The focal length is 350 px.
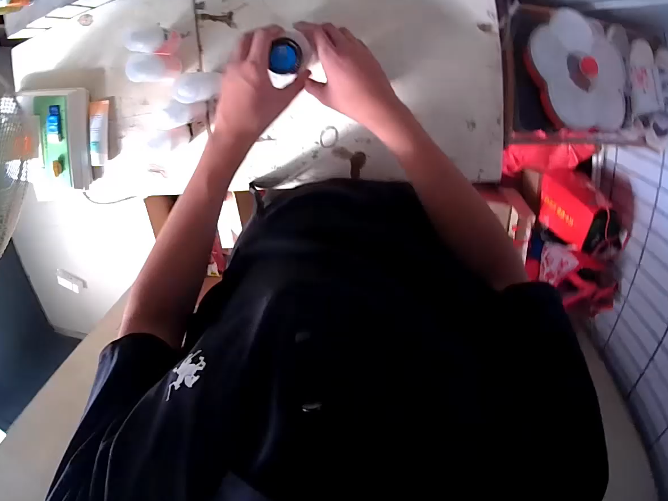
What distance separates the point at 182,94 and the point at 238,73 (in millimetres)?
119

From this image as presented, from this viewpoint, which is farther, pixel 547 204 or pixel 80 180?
pixel 547 204

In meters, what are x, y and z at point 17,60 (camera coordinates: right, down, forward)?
(-0.674, -0.402, 0.435)

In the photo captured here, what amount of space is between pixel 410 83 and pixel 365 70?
152 millimetres

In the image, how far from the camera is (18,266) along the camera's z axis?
1535 millimetres

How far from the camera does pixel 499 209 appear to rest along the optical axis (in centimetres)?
114.4

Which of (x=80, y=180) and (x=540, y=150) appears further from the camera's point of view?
(x=540, y=150)

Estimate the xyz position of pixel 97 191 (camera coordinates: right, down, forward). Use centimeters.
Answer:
(-73.1, -16.9, 89.8)

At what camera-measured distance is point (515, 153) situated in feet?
3.60

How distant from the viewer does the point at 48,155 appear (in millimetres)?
491

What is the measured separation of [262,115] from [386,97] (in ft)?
0.47

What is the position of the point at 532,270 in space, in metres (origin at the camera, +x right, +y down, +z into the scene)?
(0.860, 0.109, 1.326)

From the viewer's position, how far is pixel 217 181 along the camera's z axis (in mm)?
352

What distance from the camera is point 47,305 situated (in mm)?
1699

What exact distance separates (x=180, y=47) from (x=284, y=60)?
0.25m

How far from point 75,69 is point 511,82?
34.88 inches

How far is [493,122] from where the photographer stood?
1.691 feet

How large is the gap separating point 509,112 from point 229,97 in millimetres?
587

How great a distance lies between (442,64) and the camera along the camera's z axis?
47.0cm

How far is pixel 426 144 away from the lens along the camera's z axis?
36.7 cm
